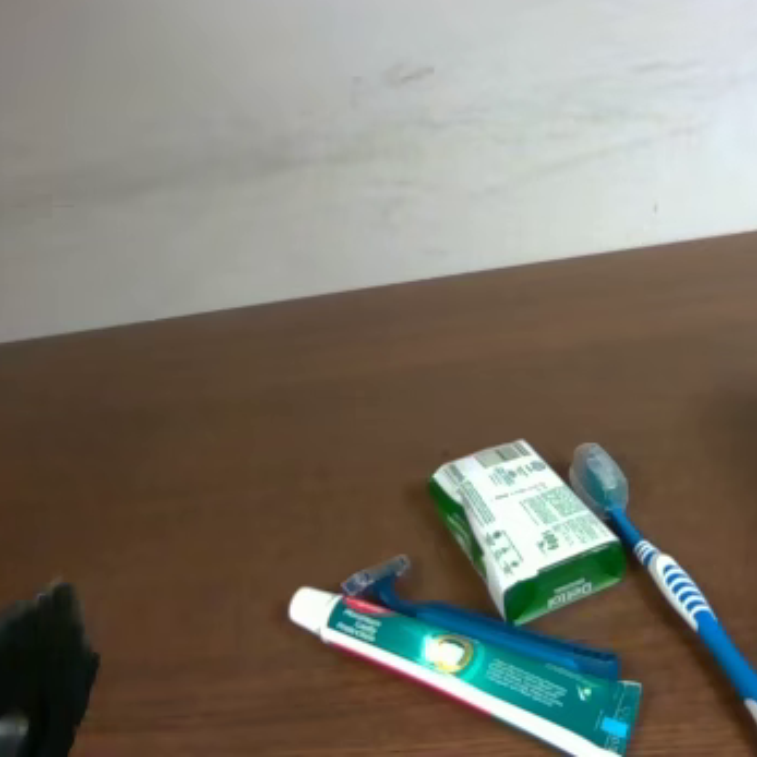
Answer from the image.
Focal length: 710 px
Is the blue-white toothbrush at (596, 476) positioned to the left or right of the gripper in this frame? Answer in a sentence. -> To grasp the blue-white toothbrush at (596, 476), the jaws have to slide right.
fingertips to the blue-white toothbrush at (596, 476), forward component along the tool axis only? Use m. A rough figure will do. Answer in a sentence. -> The along-axis distance from the fingertips to the blue-white toothbrush at (596, 476) works out to 0.21 m.
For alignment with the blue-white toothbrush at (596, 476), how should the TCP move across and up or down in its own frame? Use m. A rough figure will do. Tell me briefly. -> The gripper should go 0.08 m right and 0.13 m down.
